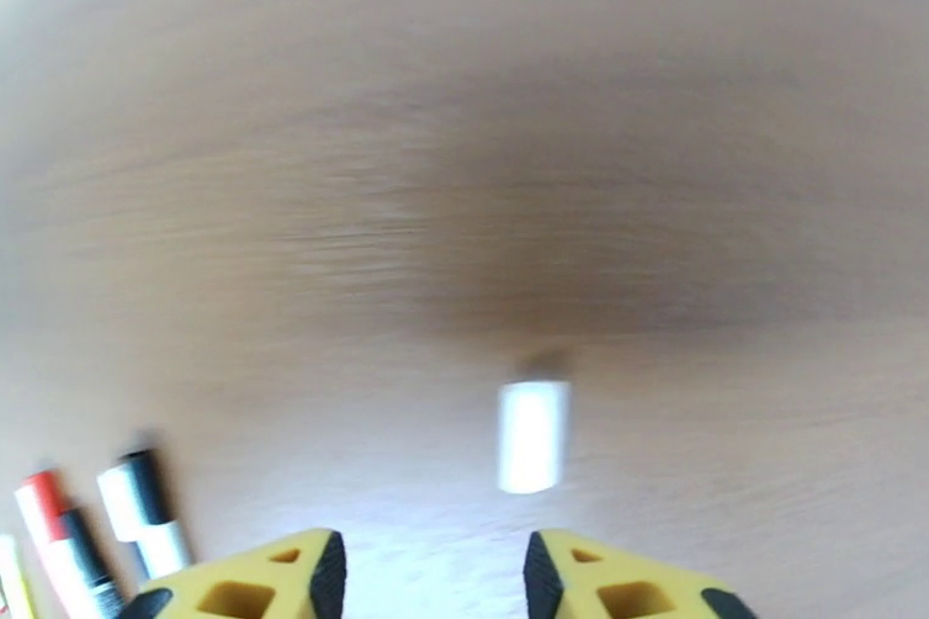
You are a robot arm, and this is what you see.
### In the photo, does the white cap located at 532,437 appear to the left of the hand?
No.

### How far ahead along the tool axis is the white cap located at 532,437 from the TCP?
About 5.3 cm.

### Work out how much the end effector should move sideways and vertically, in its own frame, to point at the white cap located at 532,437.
Right 2.2 cm, down 2.4 cm.

